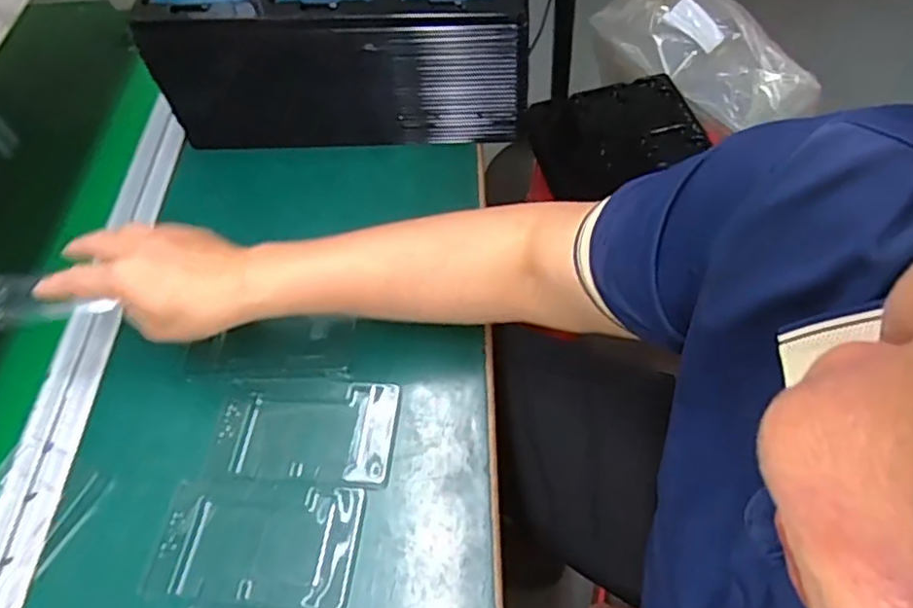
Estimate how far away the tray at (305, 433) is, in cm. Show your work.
Endpoints: (216, 424), (394, 438)
Actual span ≈ 13.0 cm
Span in the image = √((394 − 216)² + (438 − 424)²) = 179 px
Focal length ≈ 640 px
Depth = focal length × actual span / span in the image = 640 × 13.0 / 179 = 46.5 cm
